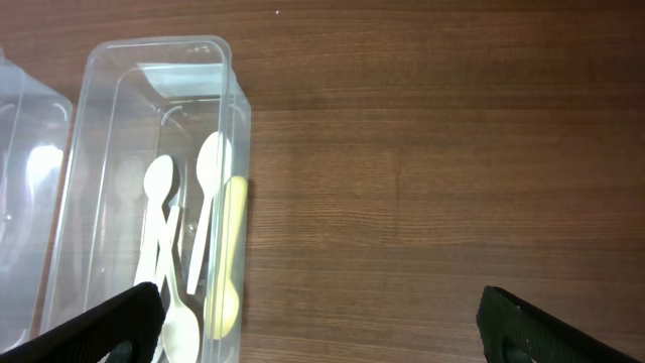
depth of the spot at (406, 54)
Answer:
37.1 centimetres
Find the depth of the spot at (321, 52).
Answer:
38.1 centimetres
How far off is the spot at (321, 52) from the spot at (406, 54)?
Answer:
9.7 centimetres
